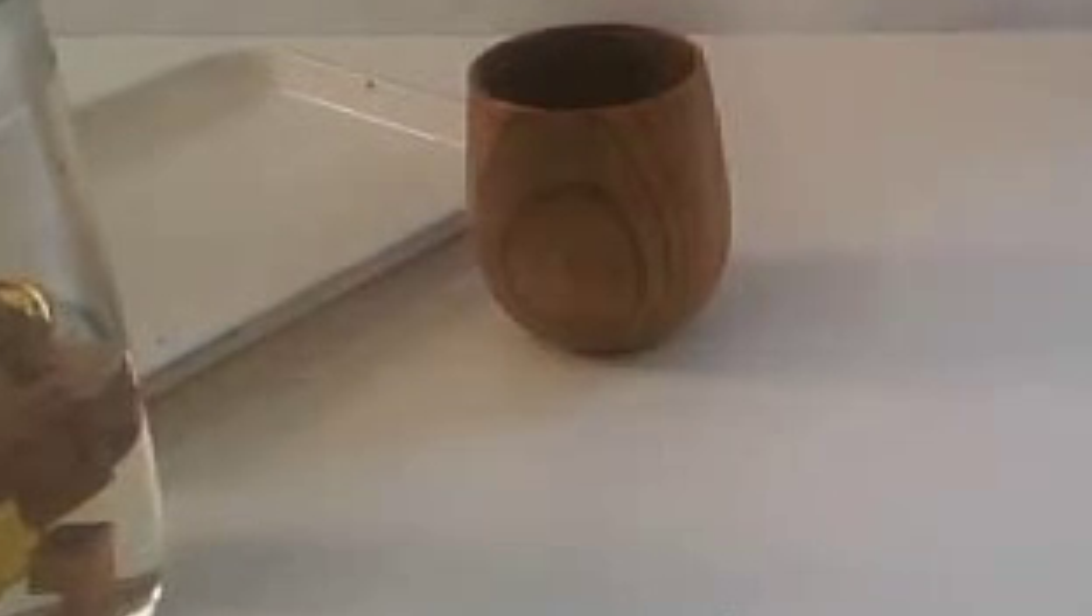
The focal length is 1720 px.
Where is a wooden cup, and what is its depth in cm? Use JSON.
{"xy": [593, 148], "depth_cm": 47.5}
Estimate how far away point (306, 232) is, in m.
0.592
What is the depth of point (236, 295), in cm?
55.4
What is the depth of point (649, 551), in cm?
43.8
